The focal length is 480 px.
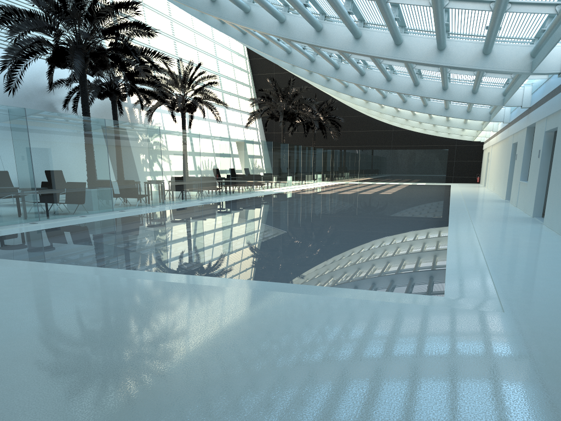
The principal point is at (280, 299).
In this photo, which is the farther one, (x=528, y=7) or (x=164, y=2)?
(x=164, y=2)

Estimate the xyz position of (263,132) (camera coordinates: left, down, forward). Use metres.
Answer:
(1.57, -15.19, 43.46)

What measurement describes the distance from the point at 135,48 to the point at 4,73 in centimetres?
870

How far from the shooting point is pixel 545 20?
8.88m

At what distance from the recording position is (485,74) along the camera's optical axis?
13.1 metres

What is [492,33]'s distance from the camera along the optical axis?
8.72 metres

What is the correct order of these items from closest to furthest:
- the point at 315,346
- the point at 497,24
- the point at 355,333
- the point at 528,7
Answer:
the point at 315,346 → the point at 355,333 → the point at 528,7 → the point at 497,24

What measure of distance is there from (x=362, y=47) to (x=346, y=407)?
10.6 meters

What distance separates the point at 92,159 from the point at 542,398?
13414mm

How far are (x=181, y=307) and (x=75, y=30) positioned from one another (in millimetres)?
12144

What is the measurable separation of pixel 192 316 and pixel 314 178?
32.6 m

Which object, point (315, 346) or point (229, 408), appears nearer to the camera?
point (229, 408)

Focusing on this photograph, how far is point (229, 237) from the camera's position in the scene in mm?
9754

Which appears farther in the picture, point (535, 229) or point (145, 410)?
point (535, 229)

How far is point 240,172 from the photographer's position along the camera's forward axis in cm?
2306

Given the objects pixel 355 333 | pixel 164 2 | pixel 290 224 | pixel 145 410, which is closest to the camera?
pixel 145 410

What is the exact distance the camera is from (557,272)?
20.9 ft

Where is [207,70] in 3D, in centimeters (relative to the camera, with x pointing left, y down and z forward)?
(528, -1653, 3451)

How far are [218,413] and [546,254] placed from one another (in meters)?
6.92

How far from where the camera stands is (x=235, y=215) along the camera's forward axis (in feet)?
45.6

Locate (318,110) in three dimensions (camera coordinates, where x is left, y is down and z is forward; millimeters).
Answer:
(-3114, -15448, 39066)

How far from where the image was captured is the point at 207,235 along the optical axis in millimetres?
9968

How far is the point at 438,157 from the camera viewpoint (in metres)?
38.3
